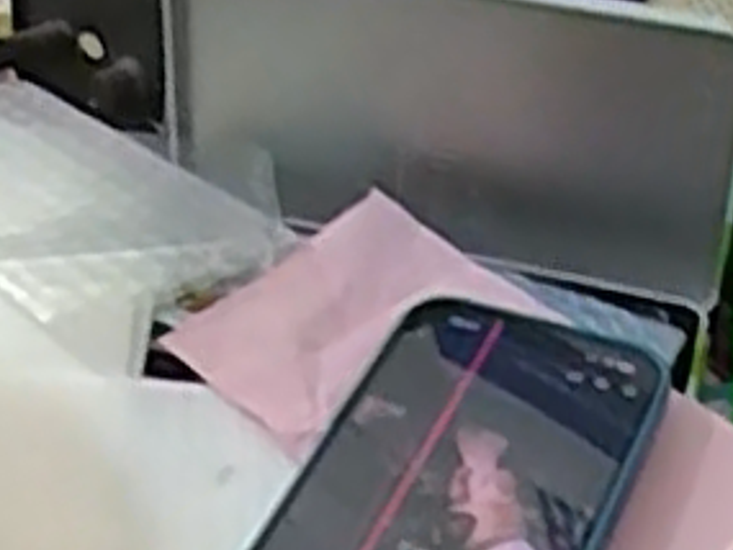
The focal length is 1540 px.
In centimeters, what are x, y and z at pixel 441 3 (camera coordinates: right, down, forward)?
(2.3, -8.4, 47.6)

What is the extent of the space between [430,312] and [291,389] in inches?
1.86

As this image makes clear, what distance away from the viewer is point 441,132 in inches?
19.88

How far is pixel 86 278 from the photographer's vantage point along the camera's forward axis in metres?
0.440

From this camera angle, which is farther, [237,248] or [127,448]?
[237,248]

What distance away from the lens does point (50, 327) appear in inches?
17.12

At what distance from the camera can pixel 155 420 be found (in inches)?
16.87

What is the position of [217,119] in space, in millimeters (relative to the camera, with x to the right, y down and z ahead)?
(-51, -53, 525)

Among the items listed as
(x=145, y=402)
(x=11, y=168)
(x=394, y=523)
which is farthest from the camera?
(x=11, y=168)

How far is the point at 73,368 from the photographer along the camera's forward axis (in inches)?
17.03

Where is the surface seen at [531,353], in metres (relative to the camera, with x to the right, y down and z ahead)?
(0.046, 0.022, 0.433)

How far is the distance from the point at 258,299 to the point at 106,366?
2.17 inches

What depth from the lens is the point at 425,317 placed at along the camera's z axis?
45.1 centimetres

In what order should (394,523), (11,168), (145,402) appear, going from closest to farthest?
(394,523)
(145,402)
(11,168)

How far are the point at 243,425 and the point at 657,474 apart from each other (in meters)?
0.115

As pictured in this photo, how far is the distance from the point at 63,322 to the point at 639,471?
0.165 meters

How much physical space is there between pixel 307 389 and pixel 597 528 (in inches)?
3.85

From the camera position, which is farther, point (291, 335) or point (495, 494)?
point (291, 335)

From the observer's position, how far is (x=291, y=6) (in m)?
0.489

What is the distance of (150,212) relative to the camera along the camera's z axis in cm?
48.6

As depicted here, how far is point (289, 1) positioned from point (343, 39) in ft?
0.068

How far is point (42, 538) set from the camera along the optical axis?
1.281ft
